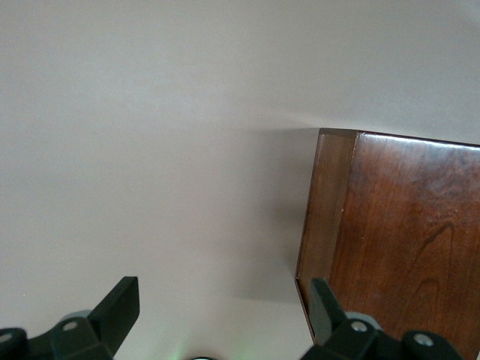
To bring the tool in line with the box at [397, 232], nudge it right.
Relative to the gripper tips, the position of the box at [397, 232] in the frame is higher.
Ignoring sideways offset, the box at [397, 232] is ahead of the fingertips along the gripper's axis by 253 mm.
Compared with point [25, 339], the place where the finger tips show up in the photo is higher.
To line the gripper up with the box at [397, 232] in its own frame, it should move 235 mm right and 32 mm down.
